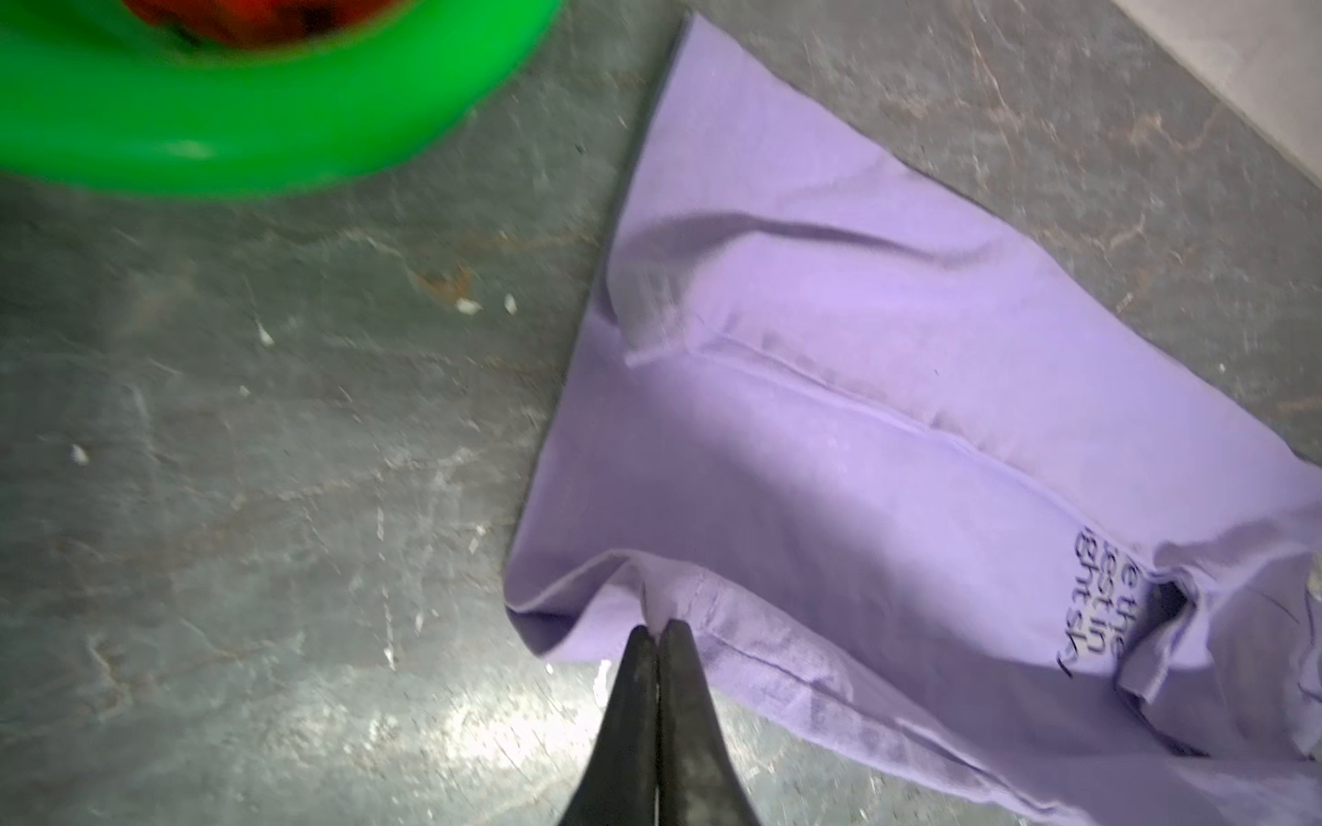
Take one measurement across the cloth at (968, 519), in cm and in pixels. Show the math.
Physical size ≈ 25.7 cm
Edges: (885, 770), (1054, 262)
Apparent size = √((1054 - 885)² + (770 - 262)²) = 535 px
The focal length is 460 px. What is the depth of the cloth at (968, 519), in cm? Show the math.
Distance from the camera = focal length · physical size / apparent size = 460 · 25.7 / 535 = 22.1 cm
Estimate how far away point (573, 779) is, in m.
0.17
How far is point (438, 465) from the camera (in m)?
0.16
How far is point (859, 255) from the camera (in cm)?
20.8
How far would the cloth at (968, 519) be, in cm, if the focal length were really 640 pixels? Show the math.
Distance from the camera = focal length · physical size / apparent size = 640 · 25.7 / 535 = 30.7 cm
